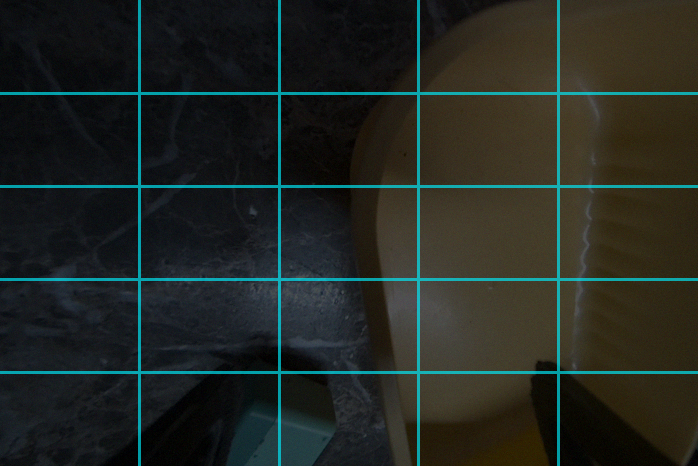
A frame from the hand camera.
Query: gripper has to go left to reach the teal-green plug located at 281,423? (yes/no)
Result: Yes
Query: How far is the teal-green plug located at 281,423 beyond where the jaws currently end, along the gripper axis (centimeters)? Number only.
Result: 1.3
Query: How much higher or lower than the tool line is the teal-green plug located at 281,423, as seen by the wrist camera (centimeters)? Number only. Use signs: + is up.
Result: -4.7
